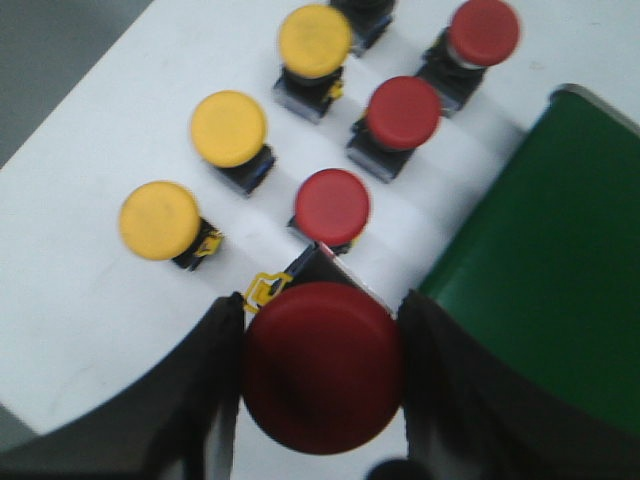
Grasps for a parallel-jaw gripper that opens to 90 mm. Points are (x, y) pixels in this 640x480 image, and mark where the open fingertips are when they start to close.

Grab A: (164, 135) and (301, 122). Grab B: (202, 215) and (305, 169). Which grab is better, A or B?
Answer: A

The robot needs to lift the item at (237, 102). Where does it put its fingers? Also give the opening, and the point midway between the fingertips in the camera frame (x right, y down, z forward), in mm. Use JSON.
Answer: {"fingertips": [[182, 165], [287, 125]], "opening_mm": 61, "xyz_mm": [-47, -40, 272]}

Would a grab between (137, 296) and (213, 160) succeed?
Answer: No

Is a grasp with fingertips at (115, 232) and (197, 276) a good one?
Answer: Yes

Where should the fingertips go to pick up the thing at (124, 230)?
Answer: [[164, 172], [179, 286]]

